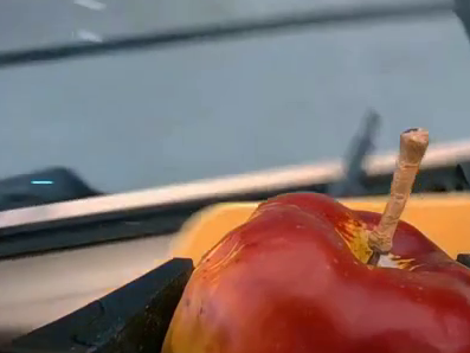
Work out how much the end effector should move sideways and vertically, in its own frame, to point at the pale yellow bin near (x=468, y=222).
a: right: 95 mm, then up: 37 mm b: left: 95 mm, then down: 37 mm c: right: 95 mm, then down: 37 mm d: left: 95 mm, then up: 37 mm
c
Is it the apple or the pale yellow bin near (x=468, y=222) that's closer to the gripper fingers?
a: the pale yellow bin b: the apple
b
